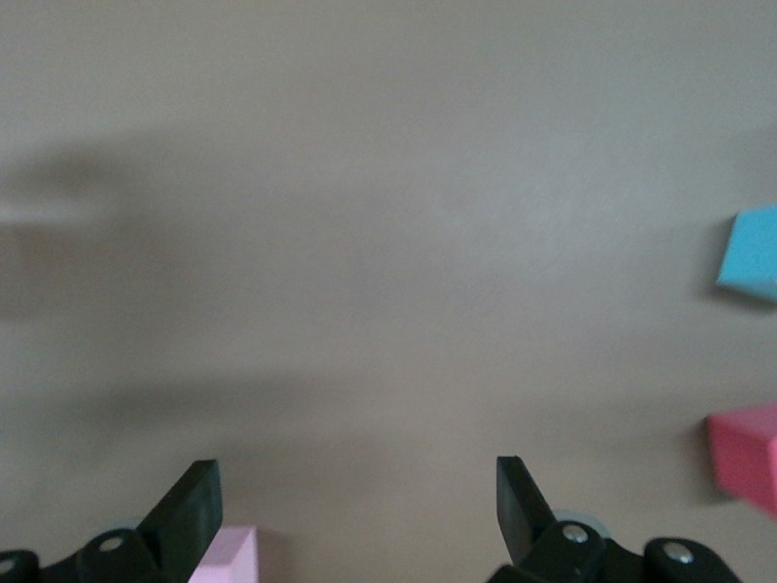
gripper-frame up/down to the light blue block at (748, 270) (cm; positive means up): 5.5
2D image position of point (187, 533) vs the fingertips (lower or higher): lower
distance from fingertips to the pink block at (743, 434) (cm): 32.2
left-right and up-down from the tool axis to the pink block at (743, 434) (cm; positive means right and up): (26.9, -6.3)
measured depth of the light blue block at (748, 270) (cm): 34.9
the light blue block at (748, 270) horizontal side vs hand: right
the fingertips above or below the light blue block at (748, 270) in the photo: below
